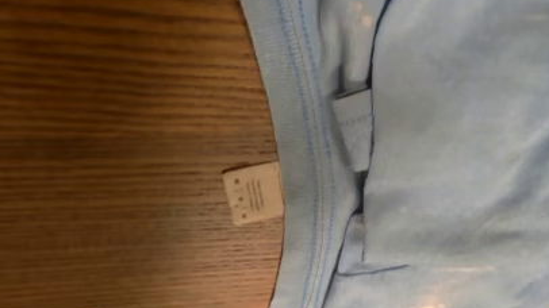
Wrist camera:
If the items were listed from top to bottom as they appear in the image, would the collar come before the small white tag at (254,193)?
A: yes B: no
A
If you swept your eyes up from the bottom edge of the picture, which of the small white tag at (254,193) or the collar would you come to first?
A: the collar B: the small white tag
B
